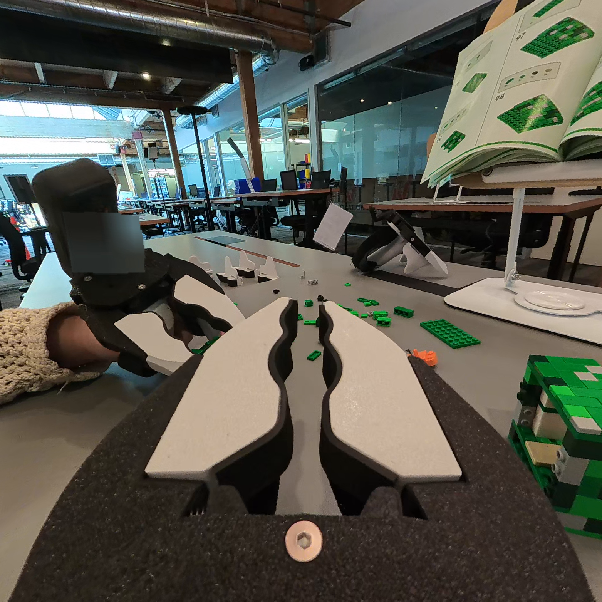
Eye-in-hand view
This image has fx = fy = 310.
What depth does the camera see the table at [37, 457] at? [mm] 216
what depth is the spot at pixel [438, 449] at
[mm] 65
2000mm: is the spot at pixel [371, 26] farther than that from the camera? yes
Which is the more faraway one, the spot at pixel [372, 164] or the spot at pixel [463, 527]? spot at pixel [372, 164]
